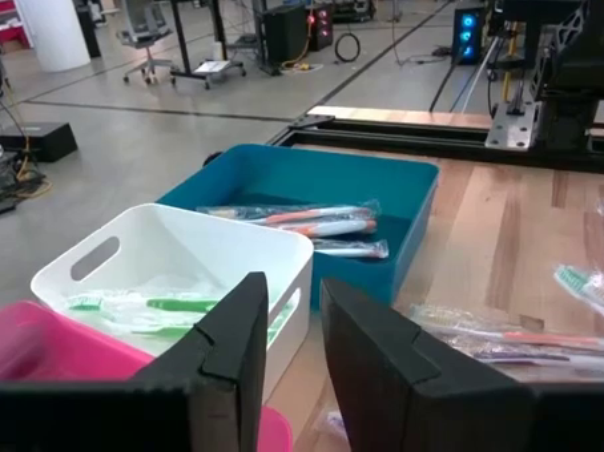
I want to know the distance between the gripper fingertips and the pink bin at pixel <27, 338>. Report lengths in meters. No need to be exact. It measures 0.31 meters.
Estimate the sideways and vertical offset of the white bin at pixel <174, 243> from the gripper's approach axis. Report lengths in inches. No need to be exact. Shift 3 inches to the left and 4 inches down.
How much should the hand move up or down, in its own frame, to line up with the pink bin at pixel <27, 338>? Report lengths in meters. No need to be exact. The up/down offset of the pink bin at pixel <27, 338> from the tool axis, in the gripper's frame, is 0.15 meters down.
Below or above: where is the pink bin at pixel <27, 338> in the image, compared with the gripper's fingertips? The pink bin at pixel <27, 338> appears below the gripper's fingertips in the image.
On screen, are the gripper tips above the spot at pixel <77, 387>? Yes.
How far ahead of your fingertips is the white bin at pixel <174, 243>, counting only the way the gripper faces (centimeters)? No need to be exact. Around 29 centimeters forward.
